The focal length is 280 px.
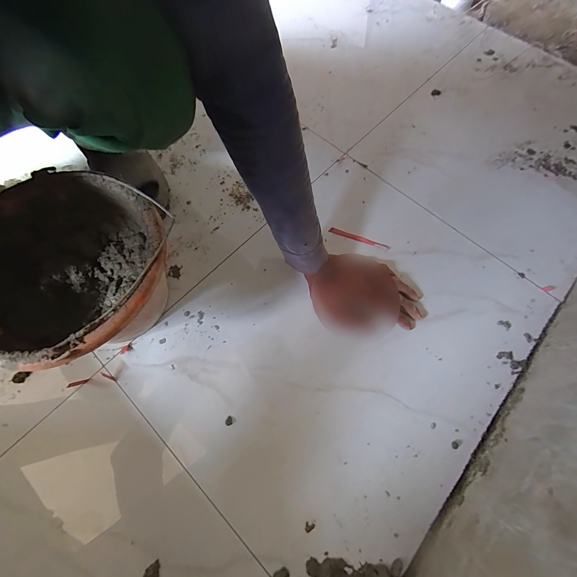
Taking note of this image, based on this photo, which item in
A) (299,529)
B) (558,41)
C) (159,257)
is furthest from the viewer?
(558,41)

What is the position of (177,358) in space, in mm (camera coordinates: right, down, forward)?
(-178, 111, 447)

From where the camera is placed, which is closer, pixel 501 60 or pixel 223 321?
pixel 223 321

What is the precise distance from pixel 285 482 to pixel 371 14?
1106 millimetres

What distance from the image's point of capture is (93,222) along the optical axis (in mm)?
385

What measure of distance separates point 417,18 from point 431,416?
99.1 centimetres

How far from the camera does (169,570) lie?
36.0cm

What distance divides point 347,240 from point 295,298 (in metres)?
0.154

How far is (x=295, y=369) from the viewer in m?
0.439

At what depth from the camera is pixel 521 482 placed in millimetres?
312

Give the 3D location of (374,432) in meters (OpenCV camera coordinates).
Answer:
(0.128, 0.214, 0.413)

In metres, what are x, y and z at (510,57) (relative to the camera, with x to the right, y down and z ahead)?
(0.523, -0.545, 0.656)

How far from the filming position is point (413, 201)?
0.548 meters

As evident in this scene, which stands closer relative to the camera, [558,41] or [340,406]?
[340,406]

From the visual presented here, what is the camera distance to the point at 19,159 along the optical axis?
553mm

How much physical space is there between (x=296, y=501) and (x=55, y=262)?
469mm

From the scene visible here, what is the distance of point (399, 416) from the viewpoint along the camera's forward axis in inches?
16.60

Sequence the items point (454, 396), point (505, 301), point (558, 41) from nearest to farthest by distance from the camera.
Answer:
point (454, 396) < point (505, 301) < point (558, 41)

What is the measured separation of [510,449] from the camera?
356 mm

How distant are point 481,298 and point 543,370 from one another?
13.6 cm

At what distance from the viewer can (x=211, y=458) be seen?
396 mm

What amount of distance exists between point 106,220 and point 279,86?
287 mm

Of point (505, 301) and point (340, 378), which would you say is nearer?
point (340, 378)
